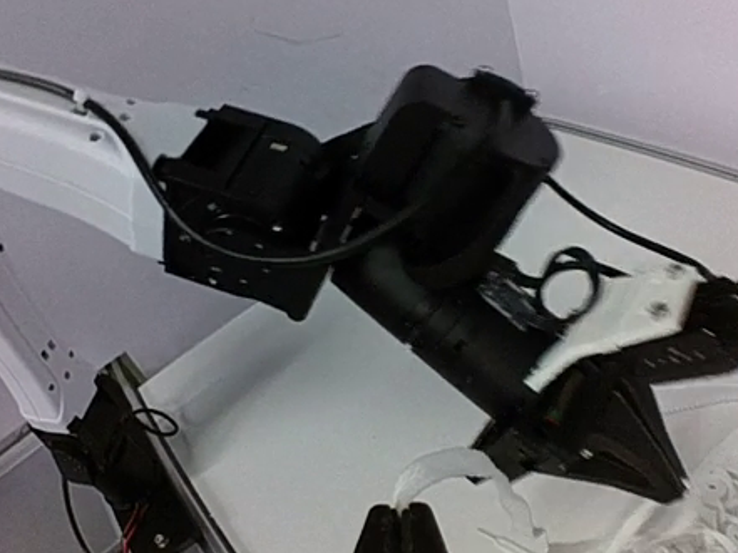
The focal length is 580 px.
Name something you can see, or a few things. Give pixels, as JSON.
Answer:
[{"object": "lace strand", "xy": [457, 466]}]

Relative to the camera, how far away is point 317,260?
237mm

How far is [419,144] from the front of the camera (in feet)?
0.691

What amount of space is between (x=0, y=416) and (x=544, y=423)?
2.222 ft

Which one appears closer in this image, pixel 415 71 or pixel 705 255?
pixel 415 71

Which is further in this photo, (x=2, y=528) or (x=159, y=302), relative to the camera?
(x=159, y=302)

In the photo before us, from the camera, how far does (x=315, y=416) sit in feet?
1.865

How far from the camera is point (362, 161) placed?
22.3 centimetres

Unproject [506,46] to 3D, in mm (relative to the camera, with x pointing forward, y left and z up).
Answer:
(919, -235, 396)

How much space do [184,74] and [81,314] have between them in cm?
30.9

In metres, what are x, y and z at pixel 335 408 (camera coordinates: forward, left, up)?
(0.572, 0.034, -0.132)

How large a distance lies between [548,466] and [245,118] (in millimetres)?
223

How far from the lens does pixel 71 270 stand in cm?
61.1

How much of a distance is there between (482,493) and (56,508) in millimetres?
458

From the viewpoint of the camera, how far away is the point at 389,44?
0.775 m

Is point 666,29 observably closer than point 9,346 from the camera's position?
No

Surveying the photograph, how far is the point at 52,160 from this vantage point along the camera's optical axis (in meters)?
0.242

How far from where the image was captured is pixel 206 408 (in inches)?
24.44
